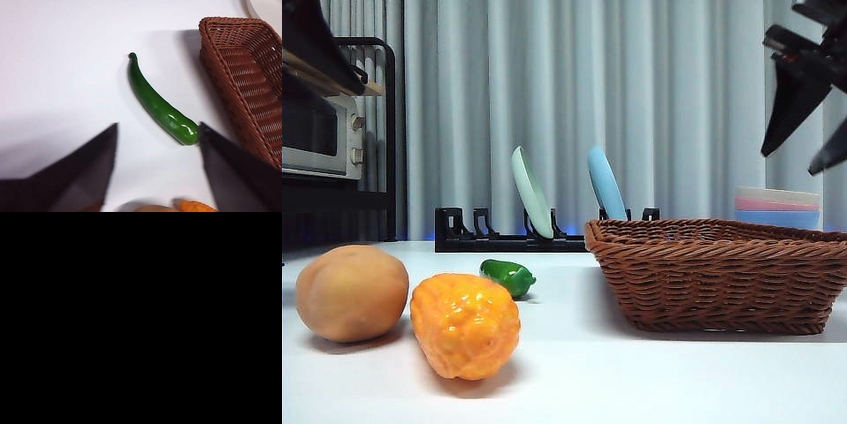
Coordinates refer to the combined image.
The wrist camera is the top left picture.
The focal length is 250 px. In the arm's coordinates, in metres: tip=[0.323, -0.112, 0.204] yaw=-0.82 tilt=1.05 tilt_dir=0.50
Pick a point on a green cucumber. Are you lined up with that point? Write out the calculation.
Green cucumber: at (157, 102)
Where the gripper would land if it went straight down: (89, 200)
Offset right in the picture ≈ 0.063 m
Offset up in the picture ≈ 0.115 m
Picture right, in the arm's axes = (cos(yaw), sin(yaw)) = (cos(-0.82), sin(-0.82)) = (0.682, -0.731)
Picture up, in the arm's axes = (-sin(yaw), cos(yaw)) = (0.731, 0.682)
Move = offset right × picture right + offset up × picture up = 0.063 × (0.682, -0.731) + 0.115 × (0.731, 0.682) = (0.127, 0.032) m
Goal = tip + move = (0.323, -0.112) + (0.127, 0.032) = (0.450, -0.080) m
Length of the move = √(0.127² + 0.032²) = 0.131 m
Lined up (within 0.02 m)? 0.131 ≥ 0.02, so no
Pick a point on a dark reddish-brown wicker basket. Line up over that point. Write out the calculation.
Dark reddish-brown wicker basket: at (264, 97)
Where the gripper would land if it went straight down: (89, 200)
Offset right in the picture ≈ 0.275 m
Offset up in the picture ≈ 0.185 m
Picture right, in the arm's axes = (cos(yaw), sin(yaw)) = (cos(-0.82), sin(-0.82)) = (0.682, -0.731)
Picture up, in the arm's axes = (-sin(yaw), cos(yaw)) = (0.731, 0.682)
Move = offset right × picture right + offset up × picture up = 0.275 × (0.682, -0.731) + 0.185 × (0.731, 0.682) = (0.323, -0.075) m
Goal = tip + move = (0.323, -0.112) + (0.323, -0.075) = (0.646, -0.187) m
Length of the move = √(0.323² + (-0.075)²) = 0.332 m
Lined up before the move (within 0.02 m)? 0.332 ≥ 0.02, so no
